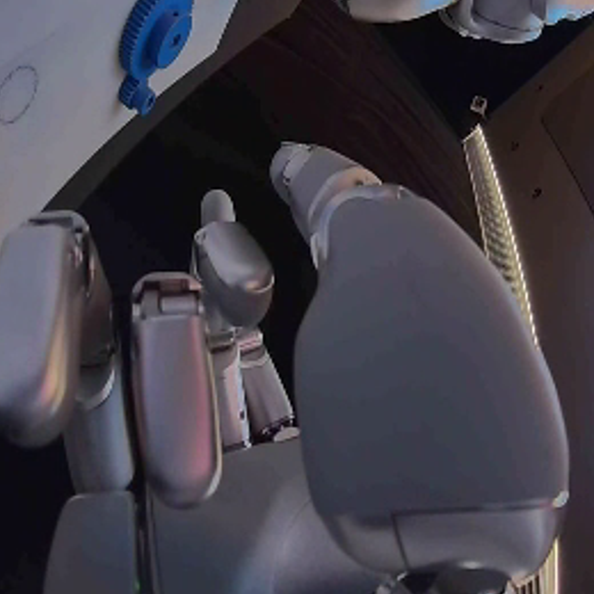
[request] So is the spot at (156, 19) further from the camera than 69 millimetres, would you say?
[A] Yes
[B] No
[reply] [A]
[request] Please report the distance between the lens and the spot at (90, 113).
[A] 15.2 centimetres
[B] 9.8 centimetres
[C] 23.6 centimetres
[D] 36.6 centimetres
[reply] [A]
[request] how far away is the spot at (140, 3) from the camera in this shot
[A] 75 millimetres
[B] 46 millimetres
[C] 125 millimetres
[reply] [C]
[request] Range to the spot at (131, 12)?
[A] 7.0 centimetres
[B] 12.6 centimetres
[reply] [B]
